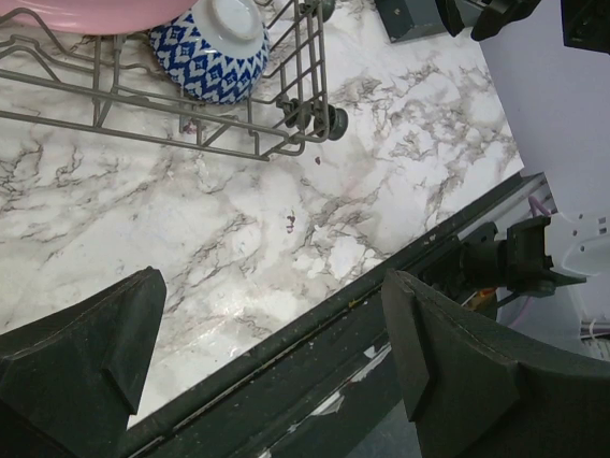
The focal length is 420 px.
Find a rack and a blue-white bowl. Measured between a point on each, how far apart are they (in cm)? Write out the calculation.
Rack: pixel (234, 139), depth ~ 41.6 cm
Blue-white bowl: pixel (213, 49), depth ~ 34.9 cm
Offset in the image plane ~ 6.1 cm
Depth offset = 41.6 - 34.9 = 6.7 cm
Straight-line distance = sqrt(offset in the image plane**2 + depth offset**2) = sqrt(6.1**2 + 6.7**2) = 9.1 cm
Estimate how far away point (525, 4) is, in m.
0.155
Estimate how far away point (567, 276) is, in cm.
45.7
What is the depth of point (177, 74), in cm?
36.3
